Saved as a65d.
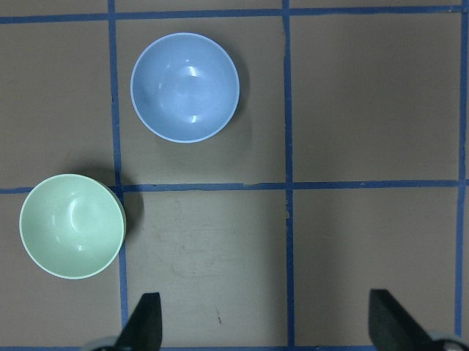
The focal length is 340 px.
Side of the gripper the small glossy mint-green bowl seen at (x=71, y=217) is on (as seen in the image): left
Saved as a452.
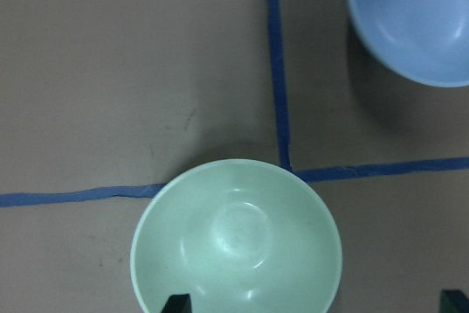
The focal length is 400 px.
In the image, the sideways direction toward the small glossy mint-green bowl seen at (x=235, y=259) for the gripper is left.
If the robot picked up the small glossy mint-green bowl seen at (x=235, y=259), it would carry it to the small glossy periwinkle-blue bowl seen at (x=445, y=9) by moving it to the right in the frame.
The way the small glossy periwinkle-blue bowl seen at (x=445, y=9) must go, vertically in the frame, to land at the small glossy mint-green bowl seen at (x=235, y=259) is down.
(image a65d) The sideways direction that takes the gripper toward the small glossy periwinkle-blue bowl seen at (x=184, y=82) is left.
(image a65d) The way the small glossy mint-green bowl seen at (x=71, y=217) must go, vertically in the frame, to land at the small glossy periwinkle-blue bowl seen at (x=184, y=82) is up.
